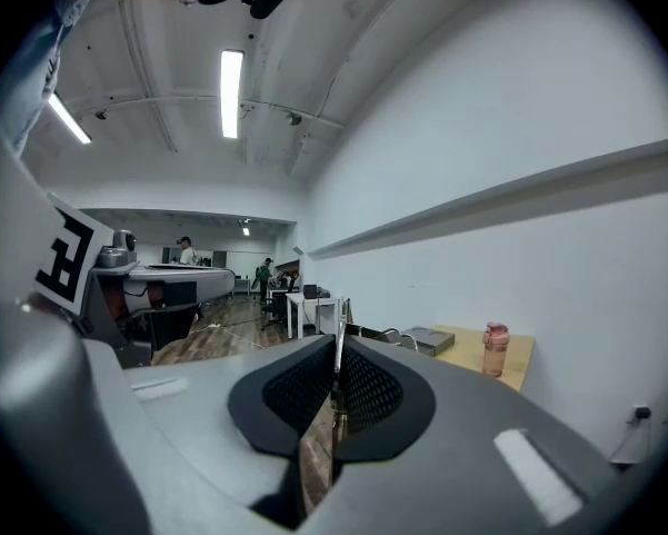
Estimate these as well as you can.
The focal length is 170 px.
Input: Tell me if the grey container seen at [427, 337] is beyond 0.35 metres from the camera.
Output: Yep
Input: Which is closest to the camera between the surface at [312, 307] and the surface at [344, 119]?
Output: surface at [344, 119]
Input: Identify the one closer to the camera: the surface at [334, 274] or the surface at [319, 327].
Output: surface at [334, 274]
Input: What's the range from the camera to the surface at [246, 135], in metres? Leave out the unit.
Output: 2.17
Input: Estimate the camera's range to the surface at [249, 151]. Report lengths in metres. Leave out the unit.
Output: 2.62
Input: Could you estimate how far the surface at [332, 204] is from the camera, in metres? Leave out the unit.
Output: 2.27
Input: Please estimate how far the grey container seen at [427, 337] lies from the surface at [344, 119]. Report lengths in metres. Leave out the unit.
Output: 2.66
